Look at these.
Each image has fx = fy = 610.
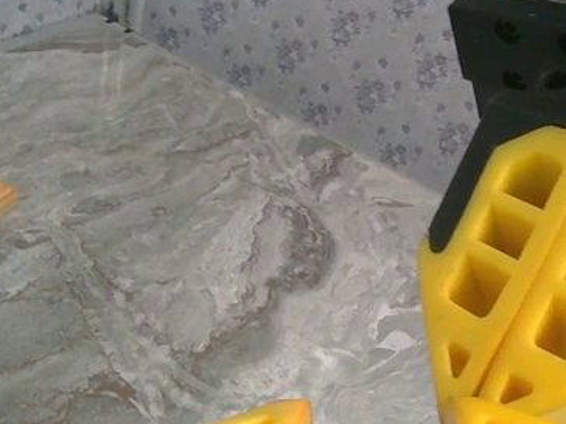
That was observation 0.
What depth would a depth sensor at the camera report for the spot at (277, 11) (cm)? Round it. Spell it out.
Seventy-six centimetres.
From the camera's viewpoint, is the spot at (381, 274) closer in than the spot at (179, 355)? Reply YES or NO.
NO.
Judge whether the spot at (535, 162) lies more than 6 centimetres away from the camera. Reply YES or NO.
YES.
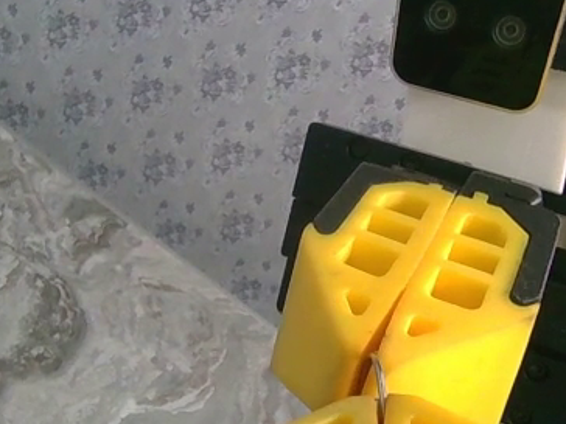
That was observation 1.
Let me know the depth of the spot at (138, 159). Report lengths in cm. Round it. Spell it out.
Seventy-six centimetres.
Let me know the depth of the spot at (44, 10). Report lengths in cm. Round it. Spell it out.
Seventy-three centimetres.
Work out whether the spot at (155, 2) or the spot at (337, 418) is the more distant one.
The spot at (155, 2).
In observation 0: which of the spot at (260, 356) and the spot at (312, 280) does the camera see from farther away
The spot at (312, 280).
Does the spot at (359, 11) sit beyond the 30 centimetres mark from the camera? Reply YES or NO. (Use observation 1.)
YES.
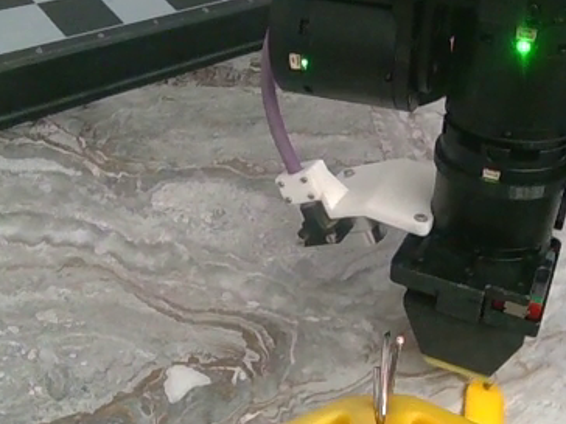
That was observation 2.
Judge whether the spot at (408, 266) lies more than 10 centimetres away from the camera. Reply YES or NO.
YES.
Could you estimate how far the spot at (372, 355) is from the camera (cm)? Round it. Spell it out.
Thirty-four centimetres.
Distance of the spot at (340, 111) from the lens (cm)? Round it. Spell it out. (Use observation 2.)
Forty-seven centimetres.
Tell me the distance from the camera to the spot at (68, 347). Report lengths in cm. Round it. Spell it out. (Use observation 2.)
Thirty-two centimetres.
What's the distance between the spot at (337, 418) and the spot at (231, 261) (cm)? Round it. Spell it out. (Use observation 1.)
Seventy centimetres.
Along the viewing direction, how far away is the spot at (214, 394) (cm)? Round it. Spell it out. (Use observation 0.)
Forty-three centimetres.
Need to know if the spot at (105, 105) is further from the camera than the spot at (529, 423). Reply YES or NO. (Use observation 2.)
YES.
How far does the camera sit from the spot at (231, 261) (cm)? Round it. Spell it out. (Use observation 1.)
Seventy-eight centimetres.
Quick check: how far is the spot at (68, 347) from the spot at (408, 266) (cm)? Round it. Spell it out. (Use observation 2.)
Seventeen centimetres.
